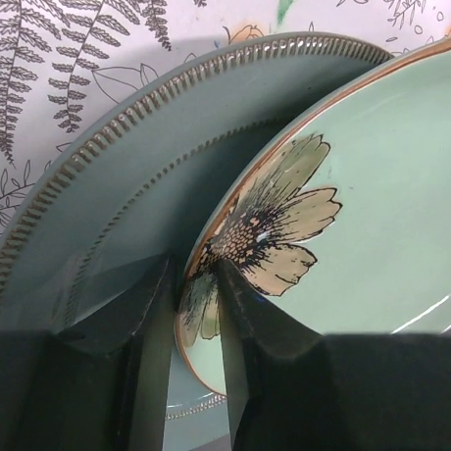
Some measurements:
How much more forward travel do the fingers need to be level with the plate at x=386, y=190? A rough figure will do. Answer in a sentence.
Answer:
Only counting the approach direction, the plate at x=386, y=190 is forward of the fingertip plane by 3 cm.
Check whether the end effector's approach axis comes within 2 cm of the flower at x=271, y=216. Write 1 for yes and 0 for no.
Answer:
0
Does the direction the gripper faces take it within 3.6 cm of the plate at x=386, y=190? Write 1 for yes and 0 for no.
Answer:
0
